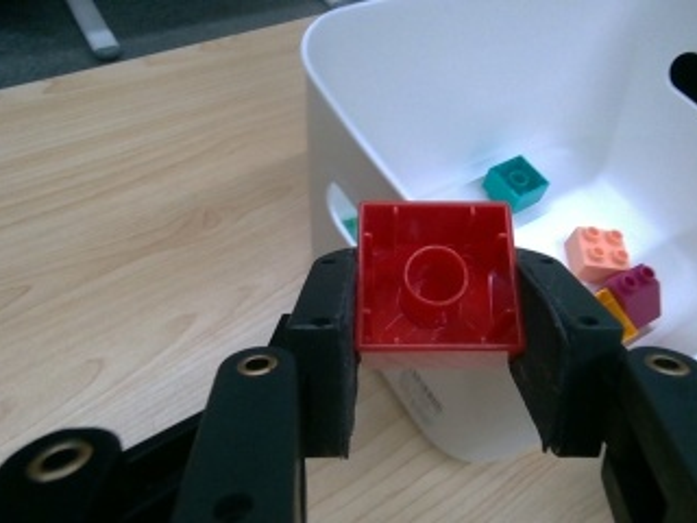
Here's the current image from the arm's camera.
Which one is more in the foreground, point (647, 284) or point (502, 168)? point (647, 284)
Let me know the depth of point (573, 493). about 23.6cm
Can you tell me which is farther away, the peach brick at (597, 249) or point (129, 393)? the peach brick at (597, 249)
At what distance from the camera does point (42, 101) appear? about 35.8cm
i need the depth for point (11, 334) about 26.2cm
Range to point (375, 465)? about 23.7cm
